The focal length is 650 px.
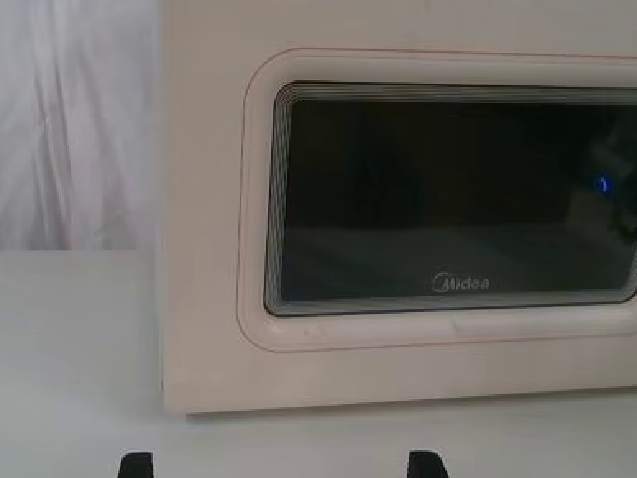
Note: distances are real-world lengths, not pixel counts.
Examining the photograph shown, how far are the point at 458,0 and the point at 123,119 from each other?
42.9cm

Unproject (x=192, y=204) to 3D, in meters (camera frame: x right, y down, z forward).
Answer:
(-0.062, -0.017, 0.314)

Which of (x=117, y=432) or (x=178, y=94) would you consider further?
(x=117, y=432)

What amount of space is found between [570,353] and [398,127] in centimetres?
18.5

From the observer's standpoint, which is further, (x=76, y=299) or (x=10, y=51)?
(x=10, y=51)

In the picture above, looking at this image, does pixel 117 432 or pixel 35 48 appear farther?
pixel 35 48

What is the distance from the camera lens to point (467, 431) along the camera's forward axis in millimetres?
394

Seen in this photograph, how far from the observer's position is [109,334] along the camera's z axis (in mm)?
474

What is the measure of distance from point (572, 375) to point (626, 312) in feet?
0.16

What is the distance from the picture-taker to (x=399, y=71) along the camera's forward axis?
0.32m

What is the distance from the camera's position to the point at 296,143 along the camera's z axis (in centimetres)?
32.1

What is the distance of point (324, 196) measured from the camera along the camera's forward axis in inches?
13.29

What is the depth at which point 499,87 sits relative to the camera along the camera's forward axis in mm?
337

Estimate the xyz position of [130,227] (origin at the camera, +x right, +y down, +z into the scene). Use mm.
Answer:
(-204, -13, 689)

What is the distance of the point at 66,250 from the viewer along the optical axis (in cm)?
68.1

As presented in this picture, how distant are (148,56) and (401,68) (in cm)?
39.2

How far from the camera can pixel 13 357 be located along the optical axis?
436mm

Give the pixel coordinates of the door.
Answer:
[468, 201]
